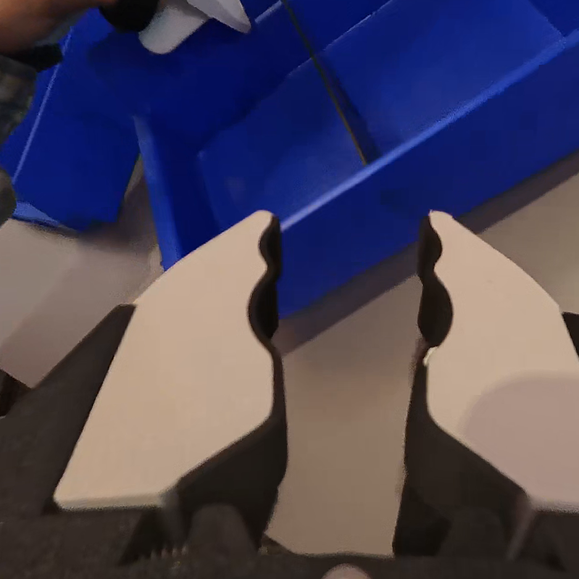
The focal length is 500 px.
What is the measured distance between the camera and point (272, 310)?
0.107m

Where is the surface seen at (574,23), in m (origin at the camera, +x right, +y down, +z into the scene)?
(0.158, -0.148, 0.246)

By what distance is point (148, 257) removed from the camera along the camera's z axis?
0.473 m

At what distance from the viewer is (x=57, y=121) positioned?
0.448 meters

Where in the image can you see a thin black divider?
(316, 66)

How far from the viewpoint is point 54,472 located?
0.070 meters

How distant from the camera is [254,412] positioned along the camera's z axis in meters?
0.075

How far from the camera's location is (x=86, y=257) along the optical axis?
53.7 centimetres

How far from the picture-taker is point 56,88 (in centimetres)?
44.1

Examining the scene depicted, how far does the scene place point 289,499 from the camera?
0.329 metres
